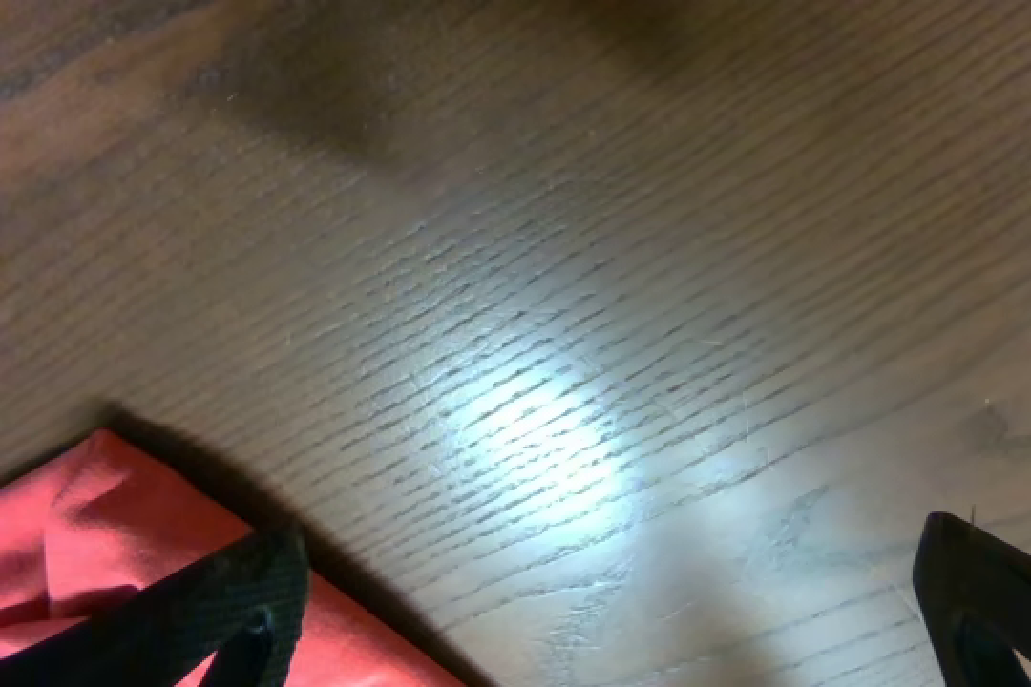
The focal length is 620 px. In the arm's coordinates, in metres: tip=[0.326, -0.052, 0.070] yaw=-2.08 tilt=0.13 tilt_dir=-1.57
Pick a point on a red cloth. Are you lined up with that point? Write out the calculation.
Red cloth: at (107, 523)
Going straight down, the gripper lands at: (571, 359)
Gap right in the image ≈ -0.121 m
Gap up in the image ≈ -0.034 m
Image right, in the arm's axes = (cos(yaw), sin(yaw)) = (cos(-2.08), sin(-2.08)) = (-0.487, -0.873)
Image up, in the arm's axes = (-sin(yaw), cos(yaw)) = (0.873, -0.487)
Move = gap right × image right + gap up × image up = -0.121 × (-0.487, -0.873) + (-0.034) × (0.873, -0.487) = (0.029, 0.122) m
Goal = tip + move = (0.326, -0.052) + (0.029, 0.122) = (0.355, 0.070) m
Distance to move = √(0.029² + 0.122²) = 0.125 m
Lined up (within 0.02 m)? 0.125 ≥ 0.02, so no
